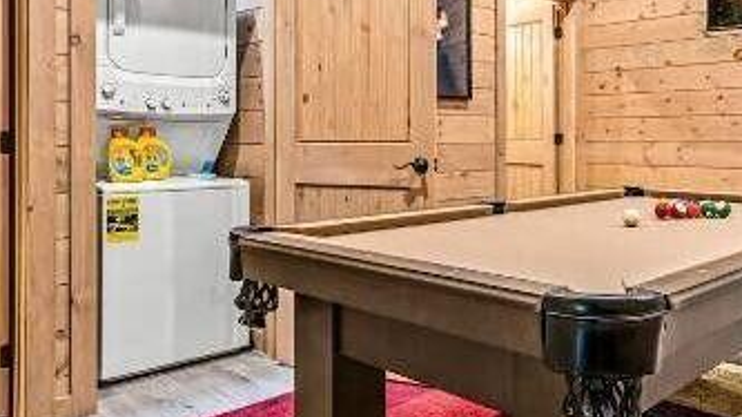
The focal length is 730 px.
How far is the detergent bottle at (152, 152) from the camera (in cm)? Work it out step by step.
Opposite edges: (148, 124), (159, 180)
True size ~ 27.2 cm
Apparent size = sqrt((159 - 148)**2 + (180 - 124)**2) = 57 px
Depth = focal length * true size / apparent size = 730 * 27.2 / 57 = 348.4 cm
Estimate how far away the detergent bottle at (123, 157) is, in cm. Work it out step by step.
Opposite edges: (116, 125), (125, 182)
True size ~ 26.5 cm
Apparent size = sqrt((125 - 116)**2 + (182 - 125)**2) = 58 px
Depth = focal length * true size / apparent size = 730 * 26.5 / 58 = 333.5 cm
